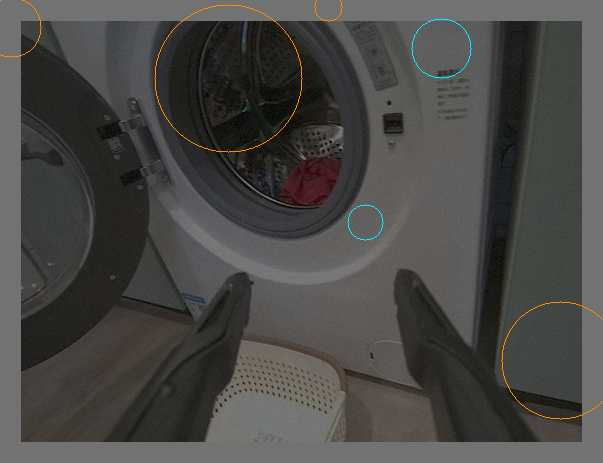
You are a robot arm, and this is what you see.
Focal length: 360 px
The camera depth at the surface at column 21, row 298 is 501 mm.
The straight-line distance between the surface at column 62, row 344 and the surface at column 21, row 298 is 100 mm.
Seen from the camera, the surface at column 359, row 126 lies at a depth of 410 mm.
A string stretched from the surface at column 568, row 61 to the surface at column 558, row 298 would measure 271 mm.
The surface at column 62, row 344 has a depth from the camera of 556 mm.
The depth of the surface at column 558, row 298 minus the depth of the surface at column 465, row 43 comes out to 104 mm.
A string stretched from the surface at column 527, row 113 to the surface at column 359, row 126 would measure 172 mm.
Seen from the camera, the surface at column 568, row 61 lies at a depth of 284 mm.
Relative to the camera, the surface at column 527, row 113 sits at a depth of 325 mm.
